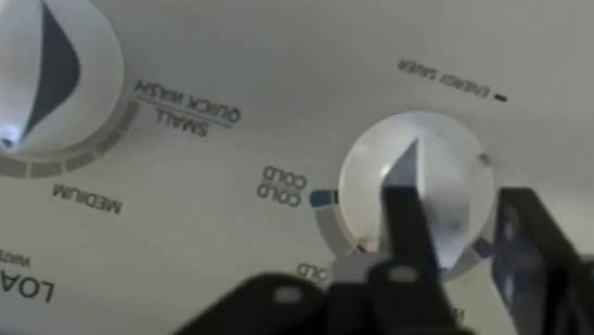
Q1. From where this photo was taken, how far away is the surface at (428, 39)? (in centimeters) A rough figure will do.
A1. It's about 20 centimeters away.

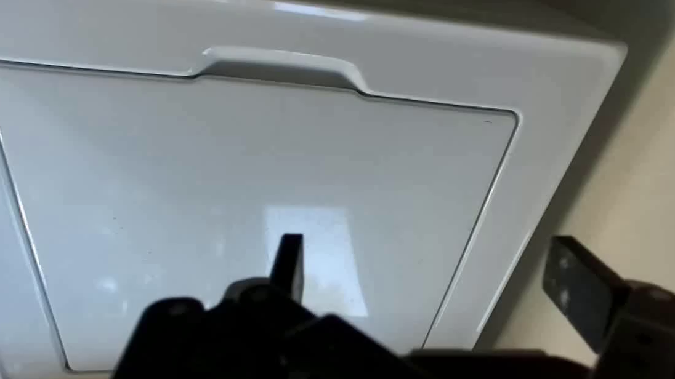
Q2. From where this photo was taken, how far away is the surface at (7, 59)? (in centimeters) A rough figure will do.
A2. It's about 38 centimeters away.

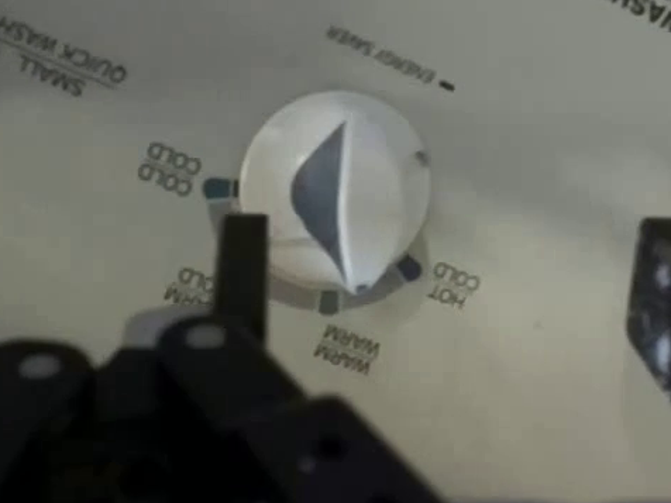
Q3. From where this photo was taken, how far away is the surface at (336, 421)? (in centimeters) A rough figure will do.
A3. It's about 10 centimeters away.

